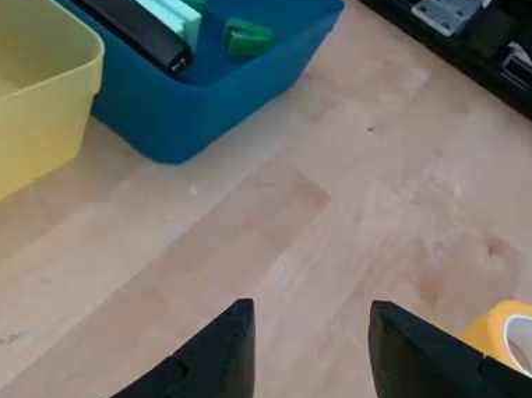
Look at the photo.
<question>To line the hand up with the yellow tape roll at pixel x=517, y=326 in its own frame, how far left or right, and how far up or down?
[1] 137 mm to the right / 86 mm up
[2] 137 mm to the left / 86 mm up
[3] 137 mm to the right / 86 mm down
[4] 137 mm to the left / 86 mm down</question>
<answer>3</answer>
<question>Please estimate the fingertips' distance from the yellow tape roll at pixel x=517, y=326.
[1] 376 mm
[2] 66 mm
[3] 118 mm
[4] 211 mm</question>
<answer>4</answer>
